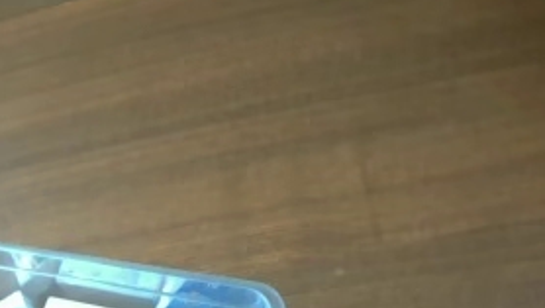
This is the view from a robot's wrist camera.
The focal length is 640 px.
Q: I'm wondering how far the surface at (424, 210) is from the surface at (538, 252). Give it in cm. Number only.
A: 7.9
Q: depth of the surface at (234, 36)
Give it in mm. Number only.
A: 642
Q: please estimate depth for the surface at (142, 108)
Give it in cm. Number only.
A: 60.2
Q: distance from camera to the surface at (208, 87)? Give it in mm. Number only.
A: 605
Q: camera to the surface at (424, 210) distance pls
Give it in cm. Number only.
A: 49.9
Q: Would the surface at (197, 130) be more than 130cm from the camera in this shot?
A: No
